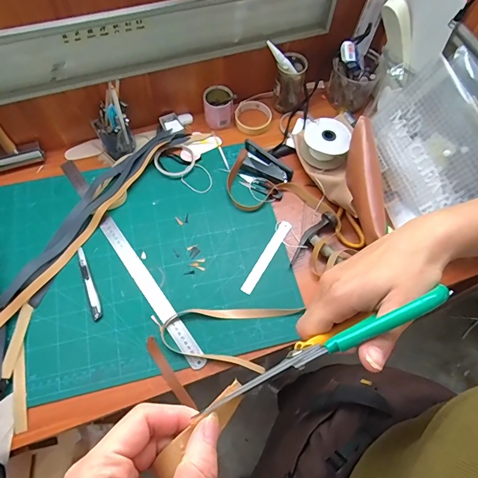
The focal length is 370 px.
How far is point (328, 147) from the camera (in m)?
0.760
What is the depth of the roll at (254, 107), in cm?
85.3
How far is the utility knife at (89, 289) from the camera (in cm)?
68.5
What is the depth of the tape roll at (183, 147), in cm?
79.7
